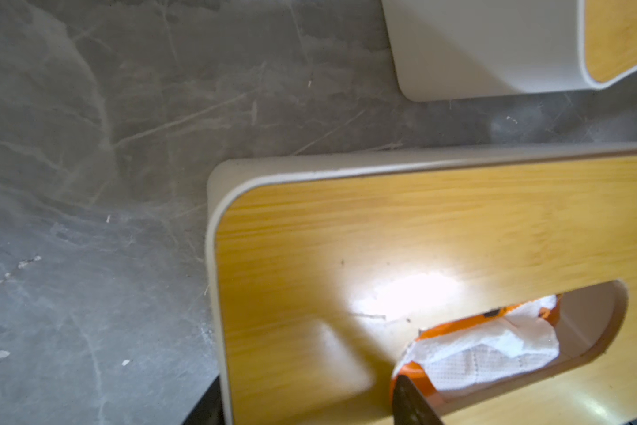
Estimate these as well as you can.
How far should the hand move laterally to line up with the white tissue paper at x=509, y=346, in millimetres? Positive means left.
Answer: -81
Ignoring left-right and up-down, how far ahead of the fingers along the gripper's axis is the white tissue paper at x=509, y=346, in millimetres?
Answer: 23
